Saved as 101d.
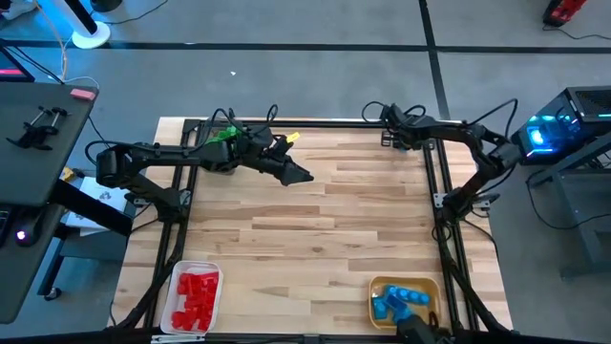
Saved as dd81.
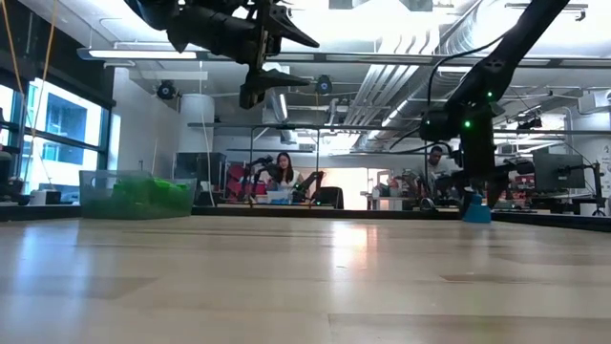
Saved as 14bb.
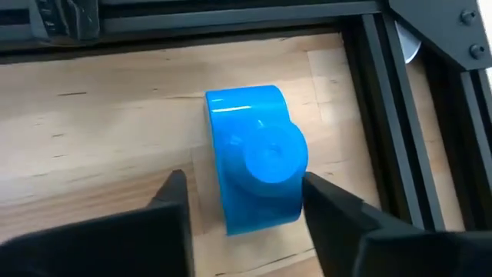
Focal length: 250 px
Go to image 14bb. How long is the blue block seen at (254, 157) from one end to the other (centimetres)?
5.8
